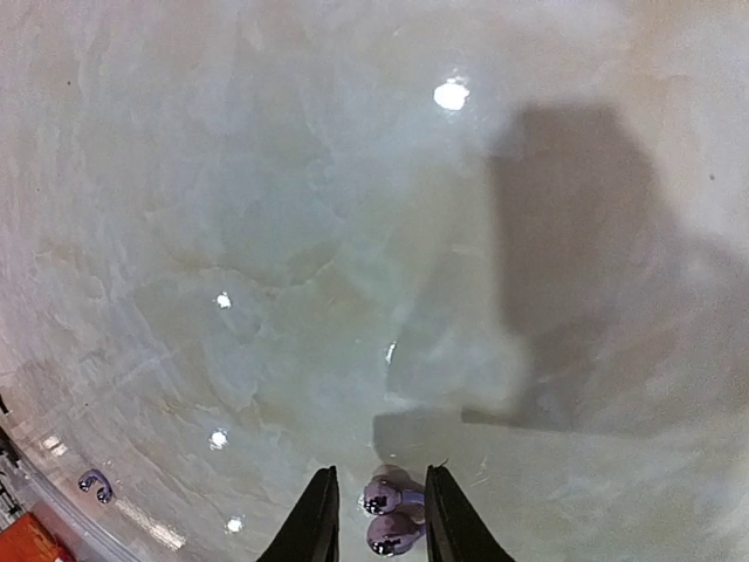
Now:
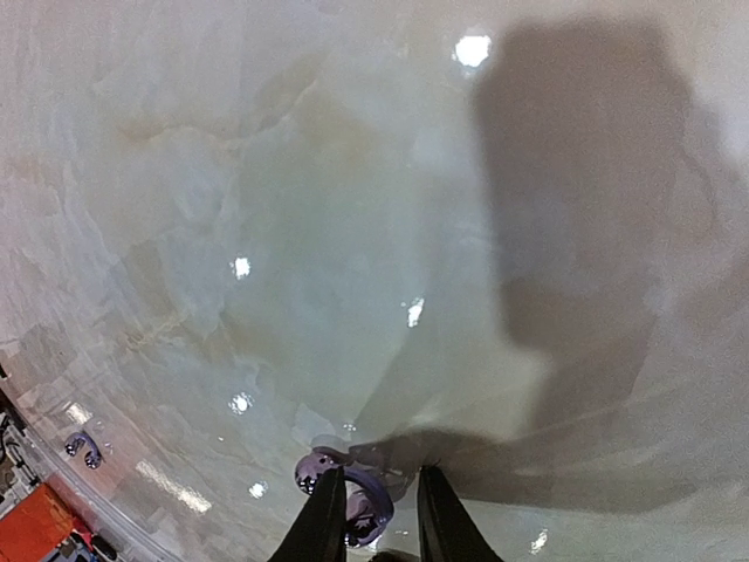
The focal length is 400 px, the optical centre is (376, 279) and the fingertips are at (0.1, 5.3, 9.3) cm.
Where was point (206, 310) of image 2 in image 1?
[241, 392]
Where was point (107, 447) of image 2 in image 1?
[117, 484]
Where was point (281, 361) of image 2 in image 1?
[299, 430]
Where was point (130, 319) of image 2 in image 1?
[169, 389]
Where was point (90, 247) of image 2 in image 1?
[135, 332]
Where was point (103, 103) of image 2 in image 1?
[154, 230]
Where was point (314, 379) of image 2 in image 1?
[322, 442]
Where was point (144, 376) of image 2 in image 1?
[177, 432]
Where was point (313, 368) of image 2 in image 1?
[322, 435]
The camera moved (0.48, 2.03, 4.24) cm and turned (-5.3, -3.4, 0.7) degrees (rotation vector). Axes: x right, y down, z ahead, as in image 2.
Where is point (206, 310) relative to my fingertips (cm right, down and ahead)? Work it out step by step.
In image 1: (241, 392)
Lens distortion: small
With the camera's turn undone = (241, 392) rotated by (5.3, 3.4, -0.7) degrees = (271, 353)
Shift in x = 271 - 206 = 65 px
Pixels from centre = 271 - 376 = -105 px
Depth = (focal length × move right - pixels from centre × move ahead) / shift = (400 × 0.48 - (-105) × 4.24) / 65 = (192 - (-445.2)) / 65 = 637.2 / 65 = 9.8 cm
Right of the camera ≈ -4.4 cm
Down from the camera ≈ 0.8 cm
Offset = (right, down, depth) - fingertips = (-4.4, 0.8, 9.8) - (0.1, 5.3, 9.3) = (-4.5, -4.5, 0.5) cm
Between the fingers? no
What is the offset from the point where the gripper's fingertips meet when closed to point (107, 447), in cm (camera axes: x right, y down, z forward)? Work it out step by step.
In image 1: (117, 484)
Lens distortion: significant, but it mostly cancels in the depth
With the camera's turn undone = (117, 484) rotated by (5.3, 3.4, -0.7) degrees = (161, 436)
Shift in x = 161 - 107 = 54 px
Pixels from centre = 161 - 376 = -215 px
Depth = (focal length × move right - pixels from centre × move ahead) / shift = (400 × 0.48 - (-215) × 4.24) / 54 = (192 - (-911.6)) / 54 = 1103.6 / 54 = 20.4 cm
Right of the camera ≈ -17.6 cm
Down from the camera ≈ 11.0 cm
Offset = (right, down, depth) - fingertips = (-17.6, 11.0, 20.4) - (0.1, 5.3, 9.3) = (-17.7, 5.7, 11.1) cm
Between the fingers? no
